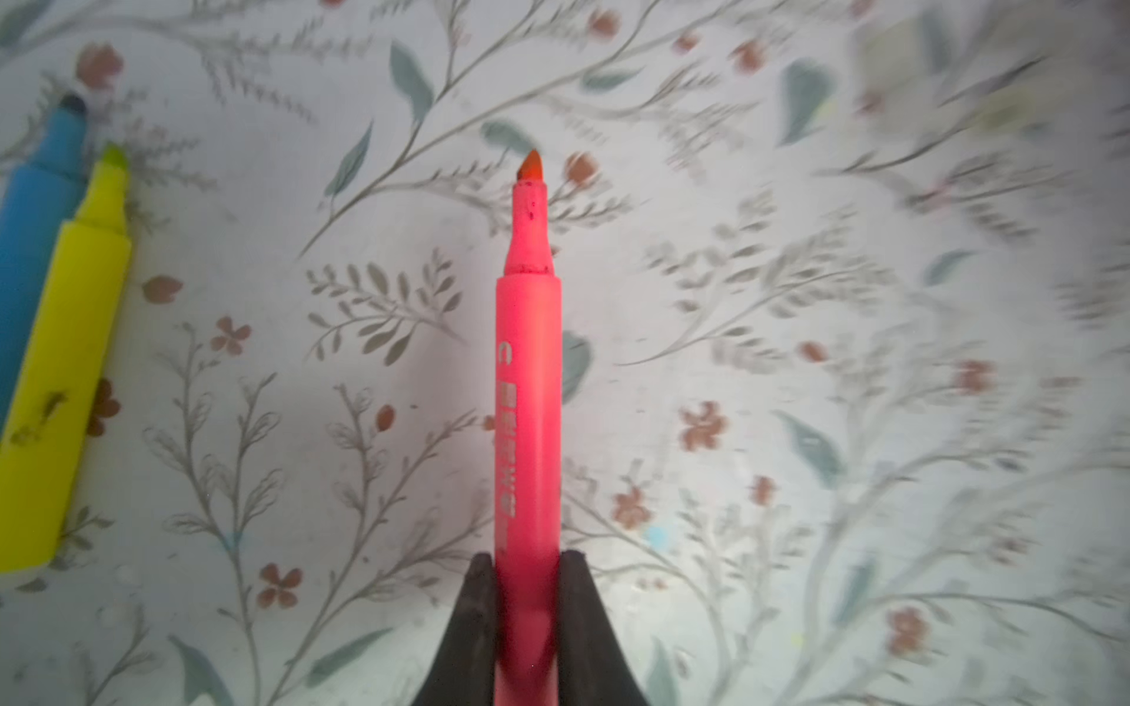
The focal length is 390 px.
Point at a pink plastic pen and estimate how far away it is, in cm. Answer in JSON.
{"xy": [527, 351], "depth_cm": 8.4}
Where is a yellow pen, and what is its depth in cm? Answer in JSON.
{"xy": [88, 263], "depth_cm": 11.3}
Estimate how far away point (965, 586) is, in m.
0.14
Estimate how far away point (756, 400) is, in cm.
13.8
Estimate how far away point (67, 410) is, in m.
0.11
